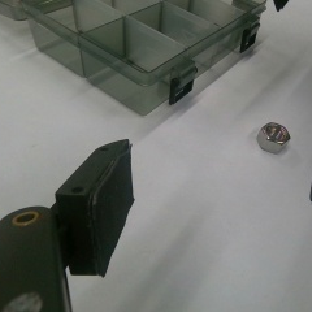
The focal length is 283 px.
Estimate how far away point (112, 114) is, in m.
0.214
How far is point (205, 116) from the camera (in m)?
0.229
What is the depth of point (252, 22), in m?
0.276
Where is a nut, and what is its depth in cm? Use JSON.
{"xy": [273, 137], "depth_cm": 20.8}
